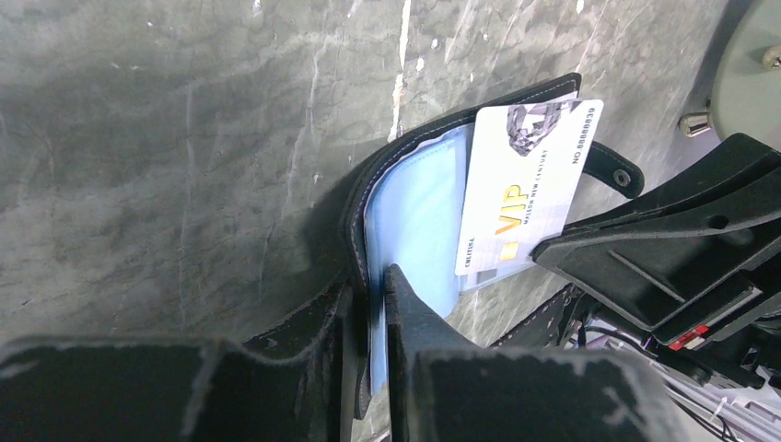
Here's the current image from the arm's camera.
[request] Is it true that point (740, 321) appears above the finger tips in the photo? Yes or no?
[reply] No
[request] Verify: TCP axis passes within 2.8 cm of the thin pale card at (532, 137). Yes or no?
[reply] No
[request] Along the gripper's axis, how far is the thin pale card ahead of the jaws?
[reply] Approximately 5.0 cm
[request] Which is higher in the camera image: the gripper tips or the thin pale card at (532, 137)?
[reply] The thin pale card at (532, 137)
